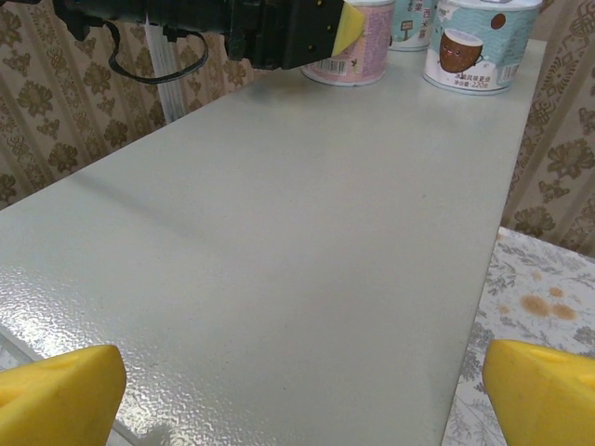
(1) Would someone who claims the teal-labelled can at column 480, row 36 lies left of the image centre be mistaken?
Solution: yes
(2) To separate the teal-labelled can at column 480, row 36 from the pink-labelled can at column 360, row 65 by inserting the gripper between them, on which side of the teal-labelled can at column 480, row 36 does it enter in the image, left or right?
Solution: left
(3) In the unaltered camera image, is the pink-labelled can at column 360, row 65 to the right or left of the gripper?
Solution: right
